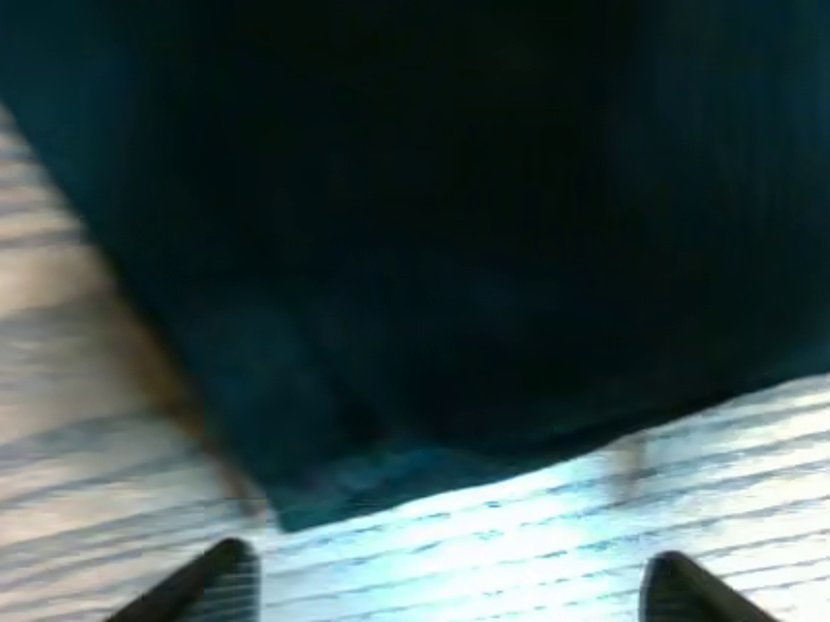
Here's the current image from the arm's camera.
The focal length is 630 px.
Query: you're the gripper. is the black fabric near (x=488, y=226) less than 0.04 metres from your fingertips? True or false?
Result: false
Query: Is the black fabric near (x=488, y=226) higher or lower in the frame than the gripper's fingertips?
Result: higher
